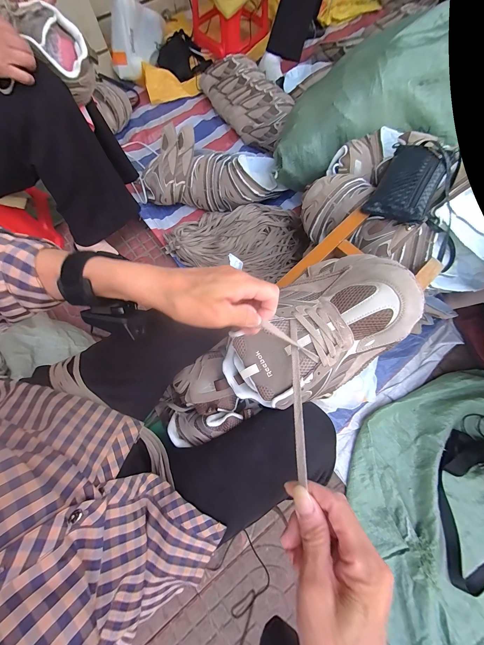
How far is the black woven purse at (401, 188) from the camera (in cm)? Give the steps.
Edges: (439, 145), (393, 221)
Physical span: about 19.8 cm
Span in the image = sqrt((439 - 393)^2 + (221 - 145)^2) = 89 px
Focal length: about 250 px
Distance from the camera = focal length * physical span / span in the image = 250 * 19.8 / 89 = 55.6 cm
